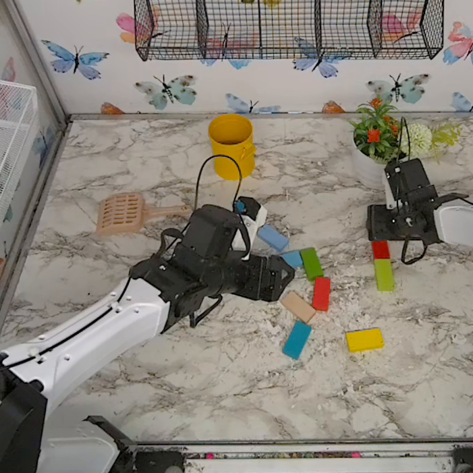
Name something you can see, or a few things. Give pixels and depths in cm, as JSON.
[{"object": "lime green block", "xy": [384, 266], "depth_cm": 97.6}, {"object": "yellow block", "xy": [357, 341], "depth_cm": 88.3}, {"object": "teal block", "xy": [296, 341], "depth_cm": 89.0}, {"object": "dark green block", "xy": [312, 269], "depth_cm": 97.6}, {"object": "yellow cup", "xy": [233, 141], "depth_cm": 104.0}, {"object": "pink plastic scoop", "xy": [119, 213], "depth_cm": 103.7}]
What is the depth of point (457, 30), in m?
1.099
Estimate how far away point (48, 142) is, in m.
1.228
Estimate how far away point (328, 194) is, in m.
1.097
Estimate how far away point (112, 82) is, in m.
1.203
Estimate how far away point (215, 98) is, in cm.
124.5
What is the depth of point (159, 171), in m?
1.139
